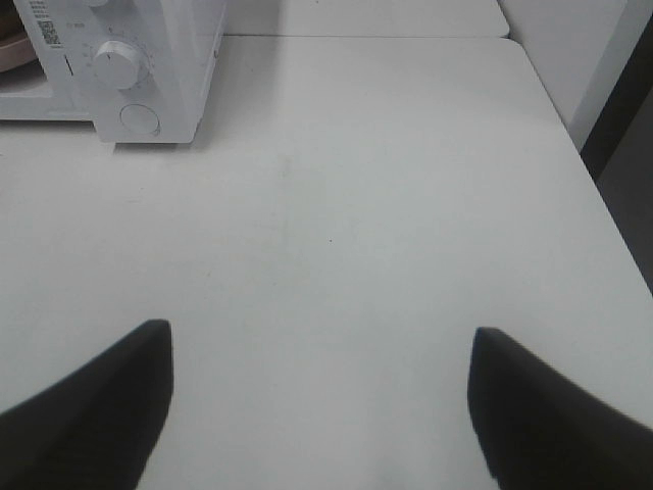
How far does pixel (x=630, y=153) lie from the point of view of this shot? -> 1141 millimeters
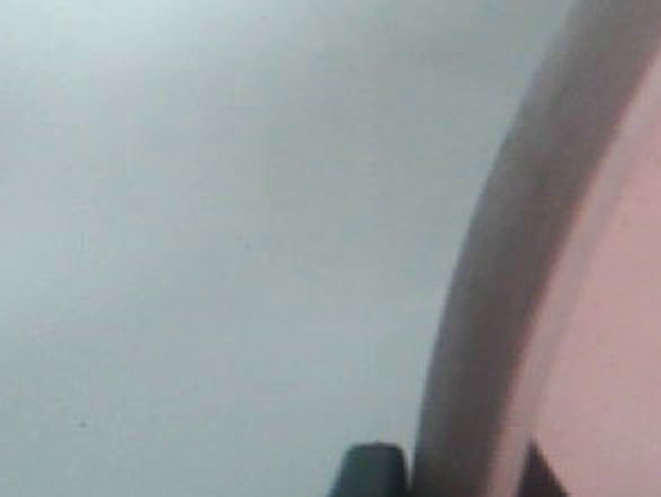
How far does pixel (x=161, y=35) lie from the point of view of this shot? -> 232 millimeters
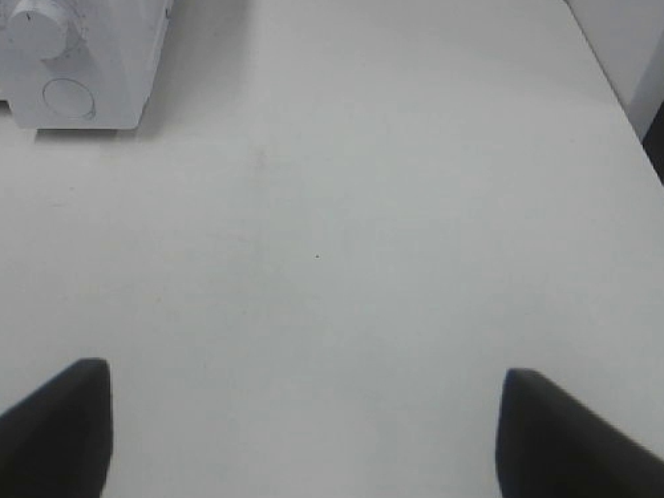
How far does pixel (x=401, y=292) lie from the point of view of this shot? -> 424 millimeters
